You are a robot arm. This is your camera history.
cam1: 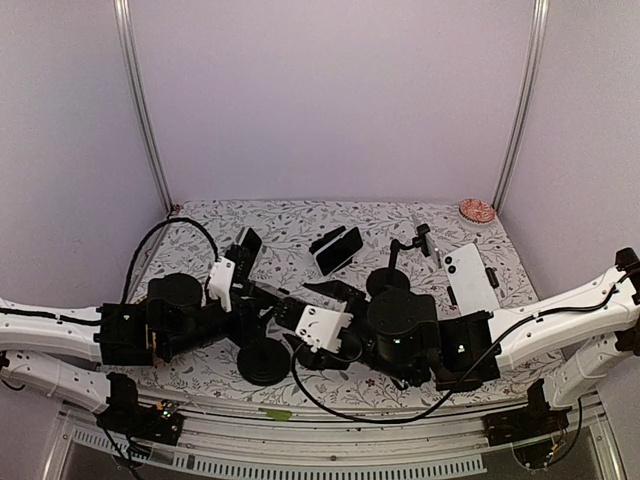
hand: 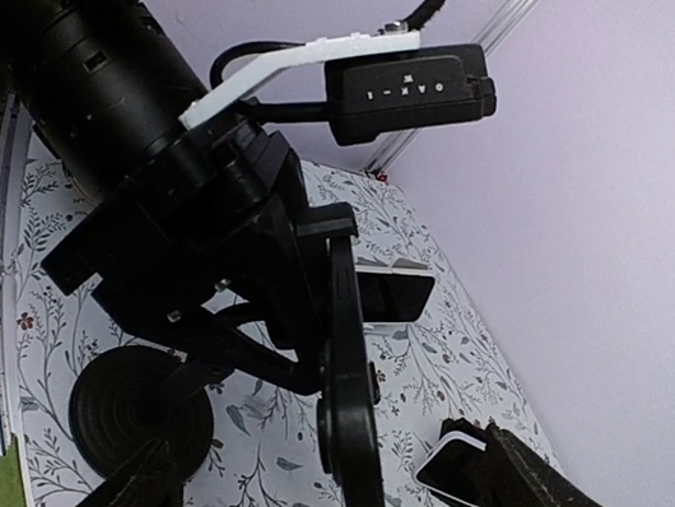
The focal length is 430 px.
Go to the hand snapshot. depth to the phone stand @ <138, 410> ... 0.280 metres
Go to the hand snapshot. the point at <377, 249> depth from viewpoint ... 0.685 metres
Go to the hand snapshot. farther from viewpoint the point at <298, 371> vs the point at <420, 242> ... the point at <420, 242>
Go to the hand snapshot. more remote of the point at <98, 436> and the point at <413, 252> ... the point at <413, 252>
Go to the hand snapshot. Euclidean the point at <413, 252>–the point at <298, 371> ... 0.615 metres
